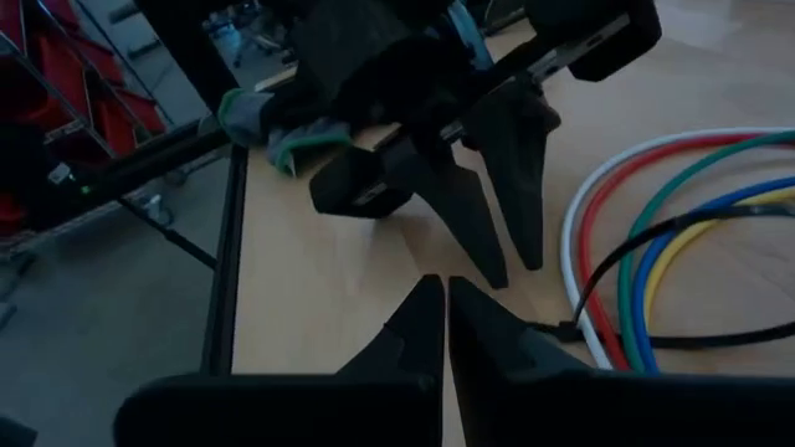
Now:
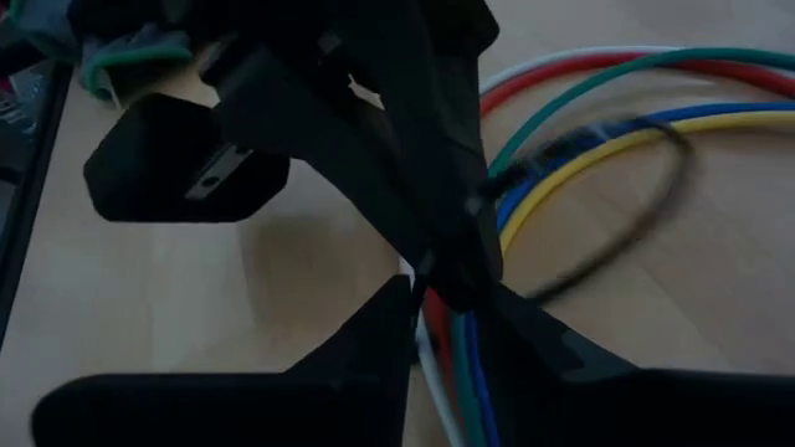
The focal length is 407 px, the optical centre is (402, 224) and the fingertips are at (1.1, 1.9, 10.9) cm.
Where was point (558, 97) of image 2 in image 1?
[683, 168]
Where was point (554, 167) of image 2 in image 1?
[685, 225]
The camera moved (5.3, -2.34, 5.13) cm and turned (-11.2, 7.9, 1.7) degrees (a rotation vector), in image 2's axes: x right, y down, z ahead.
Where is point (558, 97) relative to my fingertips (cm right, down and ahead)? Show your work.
Same point in image 1: (683, 168)
Lens distortion: small
Without the rotation = (683, 168) rotated by (11.2, -7.9, -1.7) degrees = (615, 84)
Parallax in x = 615 - 558 = 57 px
Pixels from centre = 615 - 402 = 213 px
Depth = (focal length * move right - pixels from centre * move ahead) / parallax = (407 * 5.3 - 213 * 5.13) / 57 = (2157.1 - 1092.69) / 57 = 1064.41 / 57 = 18.7 cm
Right of the camera = (x - centre x) * depth / focal length = (558 - 402) * 18.7 / 407 = 7.2 cm
Down from the camera = (y - centre y) * depth / focal length = (97 - 224) * 18.7 / 407 = -5.8 cm
From the fingertips = (right, down, depth) - fingertips = (7.2, -5.8, 18.7) - (1.1, 1.9, 10.9) = (6.1, -7.7, 7.8) cm
Between the fingers? no
